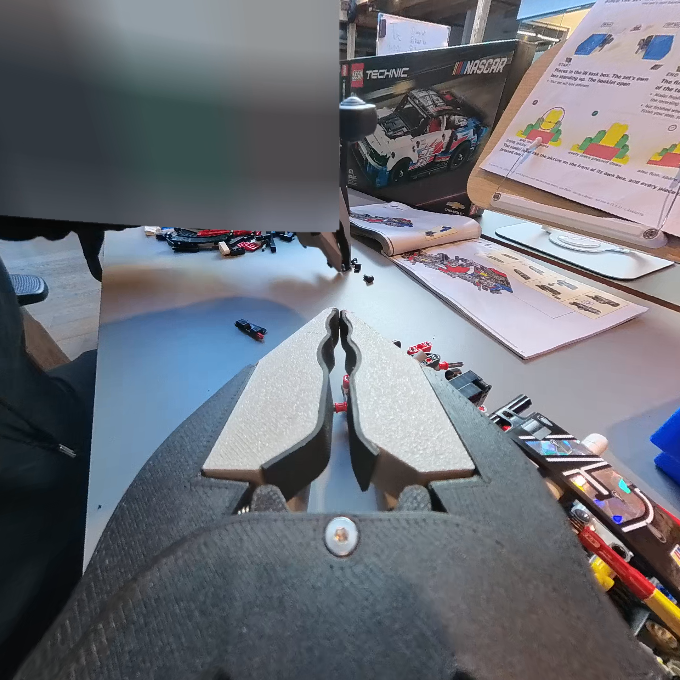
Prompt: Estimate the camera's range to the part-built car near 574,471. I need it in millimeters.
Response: The part-built car near 574,471 sits about 114mm away.

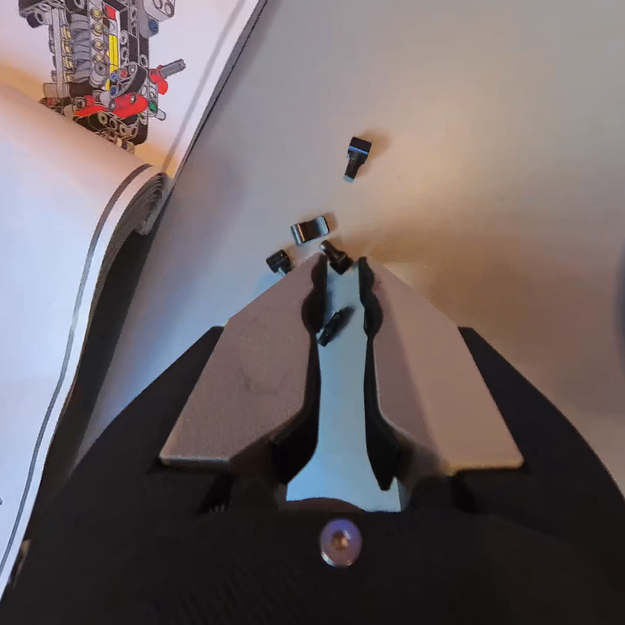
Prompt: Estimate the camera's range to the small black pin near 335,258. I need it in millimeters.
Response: The small black pin near 335,258 sits about 151mm away.

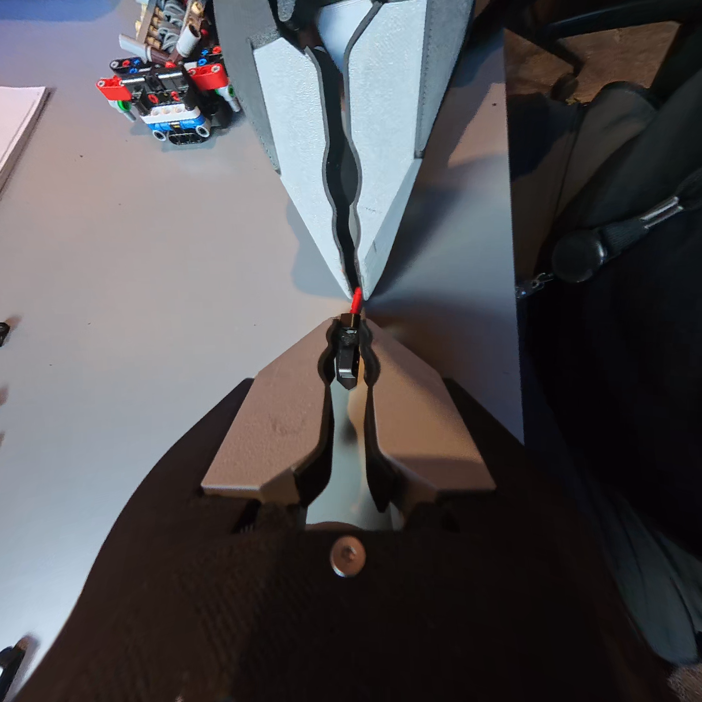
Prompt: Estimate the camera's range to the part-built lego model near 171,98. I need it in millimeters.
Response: The part-built lego model near 171,98 sits about 180mm away.

